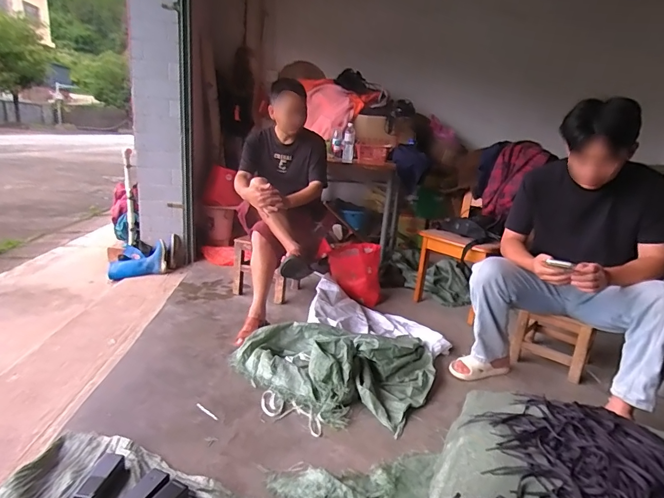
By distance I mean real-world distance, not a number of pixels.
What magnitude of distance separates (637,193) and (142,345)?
2010 mm

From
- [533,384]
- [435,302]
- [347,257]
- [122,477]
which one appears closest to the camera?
[122,477]

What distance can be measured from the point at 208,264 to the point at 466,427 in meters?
2.179

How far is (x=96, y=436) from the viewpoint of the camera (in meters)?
1.184

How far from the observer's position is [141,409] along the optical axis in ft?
4.367

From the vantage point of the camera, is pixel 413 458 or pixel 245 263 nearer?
pixel 413 458

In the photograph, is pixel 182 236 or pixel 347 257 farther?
pixel 182 236

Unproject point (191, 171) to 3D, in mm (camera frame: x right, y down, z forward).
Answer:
(-954, -527, 2749)

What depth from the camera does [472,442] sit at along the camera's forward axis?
2.925 feet

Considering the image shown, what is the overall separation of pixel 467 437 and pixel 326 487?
1.287 ft

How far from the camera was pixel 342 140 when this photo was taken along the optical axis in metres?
2.835

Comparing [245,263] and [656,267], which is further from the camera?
[245,263]

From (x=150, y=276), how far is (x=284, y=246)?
1089 mm

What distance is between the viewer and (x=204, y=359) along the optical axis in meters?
1.695

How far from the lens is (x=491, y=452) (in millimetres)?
845

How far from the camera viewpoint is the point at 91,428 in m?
1.252

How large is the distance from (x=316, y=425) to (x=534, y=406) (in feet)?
2.208

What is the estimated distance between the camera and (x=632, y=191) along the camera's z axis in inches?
56.36

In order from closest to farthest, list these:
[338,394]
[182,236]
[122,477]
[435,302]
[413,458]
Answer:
[122,477] < [413,458] < [338,394] < [435,302] < [182,236]

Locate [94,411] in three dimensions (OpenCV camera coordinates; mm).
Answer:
(-764, 523, 1307)

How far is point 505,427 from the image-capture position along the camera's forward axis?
0.894 meters

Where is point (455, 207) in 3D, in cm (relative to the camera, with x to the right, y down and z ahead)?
(83.2, -28.1, 272.6)

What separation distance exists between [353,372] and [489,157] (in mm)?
1620
